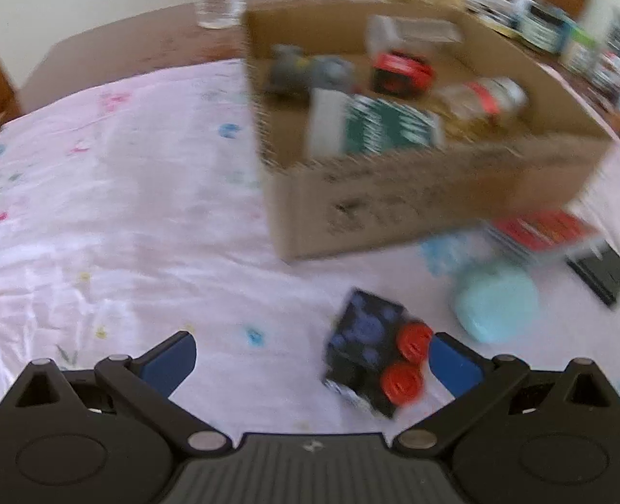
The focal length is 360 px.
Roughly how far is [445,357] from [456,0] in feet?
1.811

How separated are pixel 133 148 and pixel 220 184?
0.093m

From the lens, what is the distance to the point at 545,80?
0.233m

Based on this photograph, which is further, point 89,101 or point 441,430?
point 89,101

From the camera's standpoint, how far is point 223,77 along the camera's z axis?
32.2cm

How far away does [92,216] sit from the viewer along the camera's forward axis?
0.221 meters

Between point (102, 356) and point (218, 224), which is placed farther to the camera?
point (218, 224)

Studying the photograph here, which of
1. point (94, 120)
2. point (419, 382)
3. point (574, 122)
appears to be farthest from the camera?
point (94, 120)

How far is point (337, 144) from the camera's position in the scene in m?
0.187

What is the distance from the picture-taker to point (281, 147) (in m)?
0.245

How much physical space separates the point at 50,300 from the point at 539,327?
12.23 inches

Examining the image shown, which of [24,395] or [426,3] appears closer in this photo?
[24,395]

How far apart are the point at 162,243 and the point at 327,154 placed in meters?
0.116

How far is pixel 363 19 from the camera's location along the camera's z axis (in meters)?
0.310

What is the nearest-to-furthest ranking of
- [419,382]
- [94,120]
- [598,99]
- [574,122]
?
1. [419,382]
2. [574,122]
3. [94,120]
4. [598,99]

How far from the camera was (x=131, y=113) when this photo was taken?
0.289 m

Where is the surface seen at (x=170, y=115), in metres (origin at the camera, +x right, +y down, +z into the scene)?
(-0.124, -0.121, 0.285)

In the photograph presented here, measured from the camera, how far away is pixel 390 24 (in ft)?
0.943

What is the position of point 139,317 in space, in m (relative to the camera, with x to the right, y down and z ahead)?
(-0.097, 0.037, 0.185)

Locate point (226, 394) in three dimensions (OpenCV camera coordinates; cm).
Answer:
(-4.2, 7.1, 16.7)

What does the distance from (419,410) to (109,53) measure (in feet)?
1.768

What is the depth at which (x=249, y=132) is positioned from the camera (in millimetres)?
274

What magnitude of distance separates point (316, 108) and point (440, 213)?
96mm
